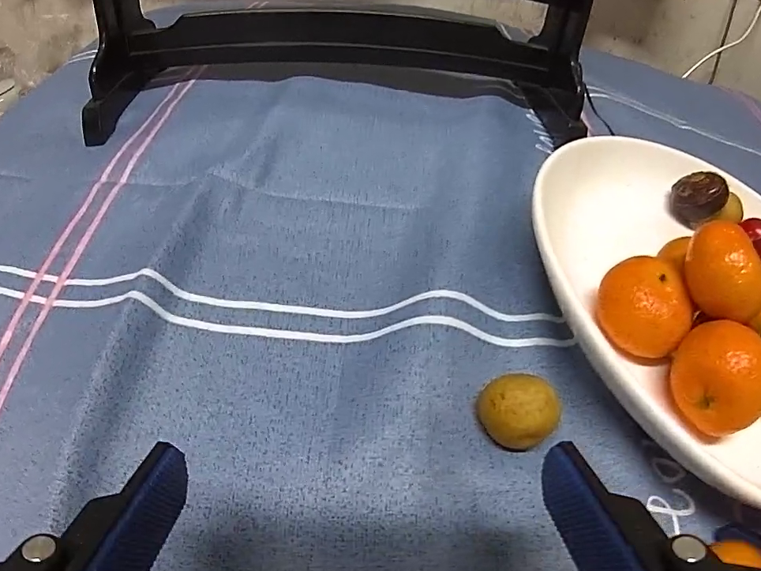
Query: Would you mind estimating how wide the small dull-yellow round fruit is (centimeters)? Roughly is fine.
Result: 3 centimeters
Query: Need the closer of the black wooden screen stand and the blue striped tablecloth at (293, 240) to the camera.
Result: the blue striped tablecloth
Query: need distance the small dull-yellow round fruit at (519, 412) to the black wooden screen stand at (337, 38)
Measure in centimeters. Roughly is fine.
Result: 29 centimeters
